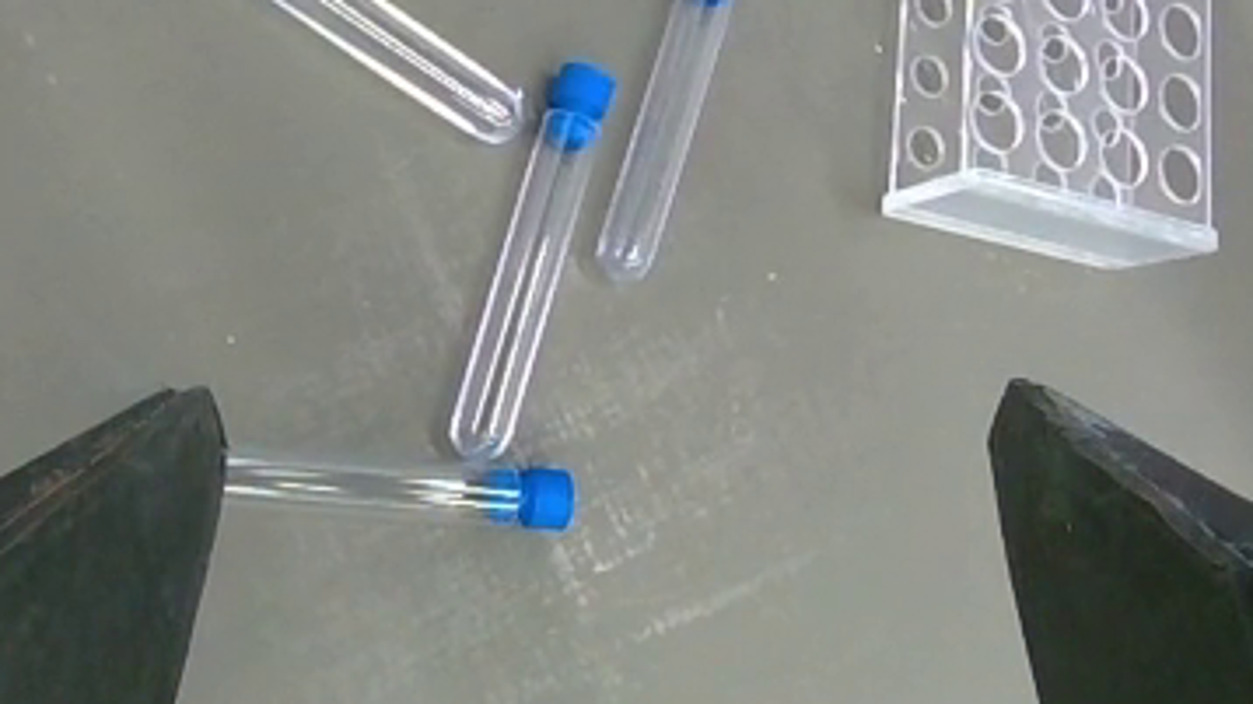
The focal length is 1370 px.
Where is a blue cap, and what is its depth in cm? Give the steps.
Position in the image: (579, 103)
Opposite edges: (558, 145), (592, 65)
Apparent size = sqrt((592 - 558)^2 + (145 - 65)^2) = 87 px
Actual size: about 1.9 cm
Depth = focal length * actual size / apparent size = 1370 * 1.9 / 87 = 29.9 cm
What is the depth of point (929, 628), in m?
0.323
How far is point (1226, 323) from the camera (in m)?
0.377
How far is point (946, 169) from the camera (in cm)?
33.7
